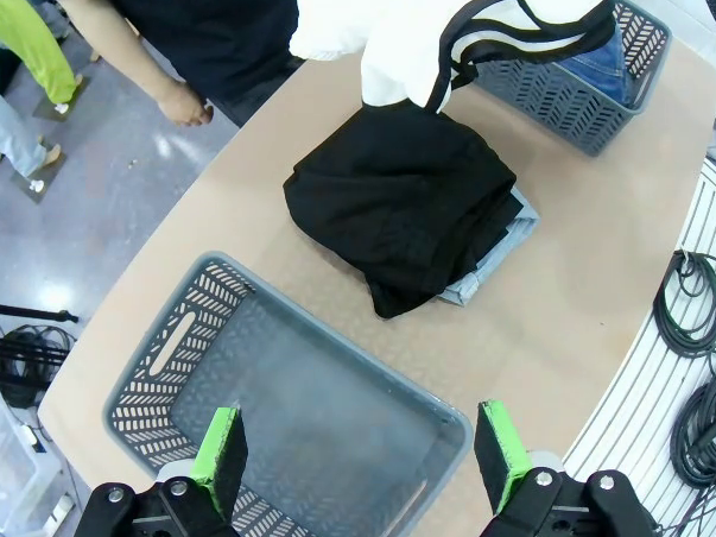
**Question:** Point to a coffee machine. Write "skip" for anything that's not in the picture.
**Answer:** skip

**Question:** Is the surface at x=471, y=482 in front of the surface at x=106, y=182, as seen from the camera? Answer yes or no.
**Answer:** Yes.

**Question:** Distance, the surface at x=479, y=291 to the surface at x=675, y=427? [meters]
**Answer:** 0.446 m.

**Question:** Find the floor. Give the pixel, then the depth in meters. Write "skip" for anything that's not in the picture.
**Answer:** x=151, y=191, 1.601 m

